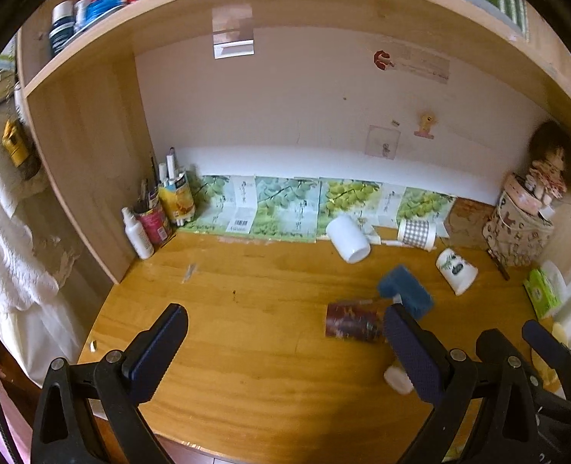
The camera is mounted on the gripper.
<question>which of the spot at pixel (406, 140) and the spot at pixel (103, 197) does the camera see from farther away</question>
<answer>Of the pair the spot at pixel (406, 140) and the spot at pixel (103, 197), the one farther out is the spot at pixel (406, 140).</answer>
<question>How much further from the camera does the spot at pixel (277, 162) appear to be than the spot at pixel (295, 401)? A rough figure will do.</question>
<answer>In this image, the spot at pixel (277, 162) is behind the spot at pixel (295, 401) by roughly 239mm.</answer>
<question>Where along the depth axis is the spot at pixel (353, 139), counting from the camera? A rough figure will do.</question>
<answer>The distance between the lens and the spot at pixel (353, 139) is 456mm.</answer>
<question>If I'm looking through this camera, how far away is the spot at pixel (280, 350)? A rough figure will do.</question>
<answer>From the viewpoint of this photo, the spot at pixel (280, 350) is 341mm away.</answer>
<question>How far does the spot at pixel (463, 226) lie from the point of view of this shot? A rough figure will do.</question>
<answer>Measured from the camera, the spot at pixel (463, 226) is 541mm away.</answer>
